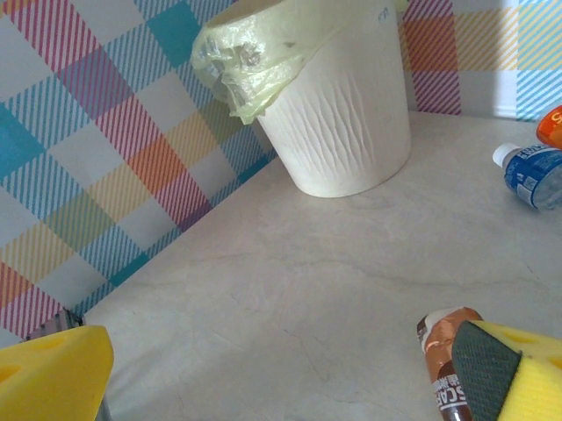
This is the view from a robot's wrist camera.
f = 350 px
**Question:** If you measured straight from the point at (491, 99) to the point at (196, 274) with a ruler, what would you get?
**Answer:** Roughly 55.6 cm

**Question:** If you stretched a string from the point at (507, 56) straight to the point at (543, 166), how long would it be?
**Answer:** Roughly 21.8 cm

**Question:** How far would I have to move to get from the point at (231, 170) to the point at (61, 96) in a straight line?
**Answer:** Roughly 34.8 cm

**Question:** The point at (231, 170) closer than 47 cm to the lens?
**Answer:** No

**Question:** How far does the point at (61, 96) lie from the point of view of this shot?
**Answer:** Roughly 55.4 cm

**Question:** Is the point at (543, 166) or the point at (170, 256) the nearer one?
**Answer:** The point at (543, 166)

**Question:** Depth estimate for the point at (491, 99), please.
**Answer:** Roughly 54.8 cm

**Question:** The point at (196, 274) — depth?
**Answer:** Roughly 57.4 cm

